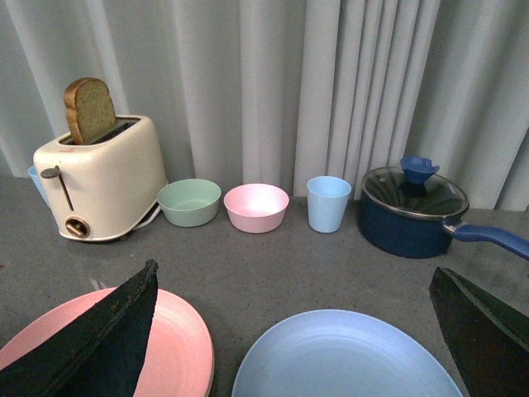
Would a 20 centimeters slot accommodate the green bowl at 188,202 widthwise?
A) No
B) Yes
B
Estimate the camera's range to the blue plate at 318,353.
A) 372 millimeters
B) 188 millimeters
A
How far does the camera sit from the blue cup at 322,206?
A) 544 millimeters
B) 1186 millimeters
A
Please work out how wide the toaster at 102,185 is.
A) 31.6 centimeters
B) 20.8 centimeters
B
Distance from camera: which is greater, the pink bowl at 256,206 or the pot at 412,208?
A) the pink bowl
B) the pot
A
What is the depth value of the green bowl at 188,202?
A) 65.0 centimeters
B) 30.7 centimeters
A
